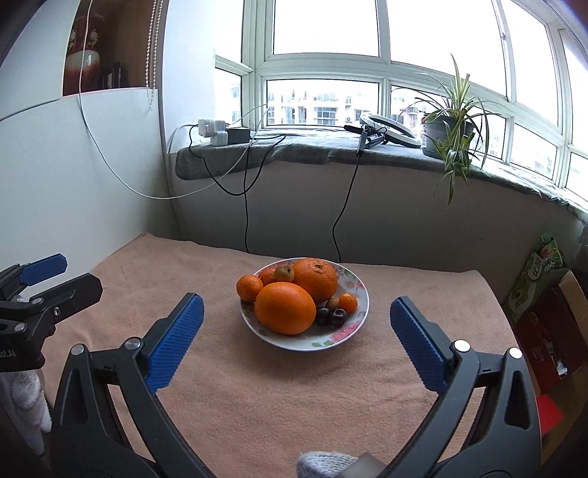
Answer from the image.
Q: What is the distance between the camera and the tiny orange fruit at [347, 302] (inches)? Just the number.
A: 11.1
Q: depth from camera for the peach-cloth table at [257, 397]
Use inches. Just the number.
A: 7.7
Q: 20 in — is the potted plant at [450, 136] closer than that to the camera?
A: Yes
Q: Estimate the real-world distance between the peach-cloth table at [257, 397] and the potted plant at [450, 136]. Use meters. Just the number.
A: 0.524
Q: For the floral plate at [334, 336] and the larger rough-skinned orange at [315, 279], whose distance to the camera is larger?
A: larger rough-skinned orange
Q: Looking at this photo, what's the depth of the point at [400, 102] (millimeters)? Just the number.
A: 994
